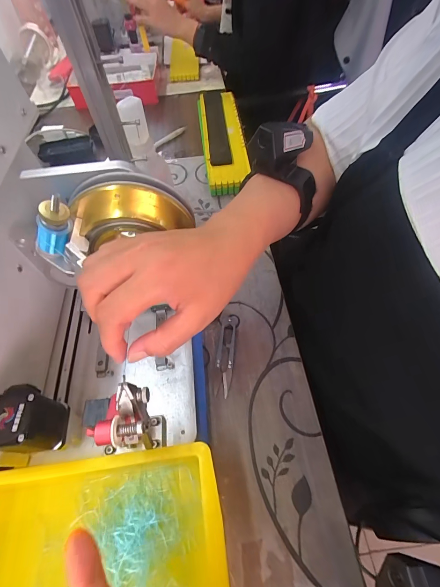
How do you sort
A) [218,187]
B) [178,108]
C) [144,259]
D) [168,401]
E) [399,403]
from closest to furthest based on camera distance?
[144,259]
[399,403]
[168,401]
[218,187]
[178,108]

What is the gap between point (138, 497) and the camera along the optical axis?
27.9 centimetres

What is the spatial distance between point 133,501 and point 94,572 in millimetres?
121

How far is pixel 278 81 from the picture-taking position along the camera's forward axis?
2.534ft

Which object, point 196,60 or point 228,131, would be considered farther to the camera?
point 196,60

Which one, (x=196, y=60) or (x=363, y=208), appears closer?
(x=363, y=208)

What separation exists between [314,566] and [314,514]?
38mm

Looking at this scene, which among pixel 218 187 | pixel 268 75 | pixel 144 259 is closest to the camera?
pixel 144 259

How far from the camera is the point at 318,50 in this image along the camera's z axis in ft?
2.49

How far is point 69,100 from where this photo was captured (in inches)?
27.17

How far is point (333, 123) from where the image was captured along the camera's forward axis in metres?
0.29

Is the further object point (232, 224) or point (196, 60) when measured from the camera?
point (196, 60)

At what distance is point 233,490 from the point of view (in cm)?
28.8

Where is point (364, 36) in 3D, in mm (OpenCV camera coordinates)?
(327, -581, 638)

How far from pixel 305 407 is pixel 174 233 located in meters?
0.25

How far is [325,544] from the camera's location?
26.1 cm

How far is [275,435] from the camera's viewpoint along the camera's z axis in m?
0.31

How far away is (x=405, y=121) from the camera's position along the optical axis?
0.732 feet

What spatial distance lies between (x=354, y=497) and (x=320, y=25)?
1.02 metres

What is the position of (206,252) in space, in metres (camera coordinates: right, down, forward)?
(-0.010, -0.030, 0.204)

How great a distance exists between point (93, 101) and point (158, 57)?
55.8cm

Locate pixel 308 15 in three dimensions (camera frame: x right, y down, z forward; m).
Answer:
(0.220, -0.693, 0.705)

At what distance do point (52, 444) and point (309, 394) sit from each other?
0.27m
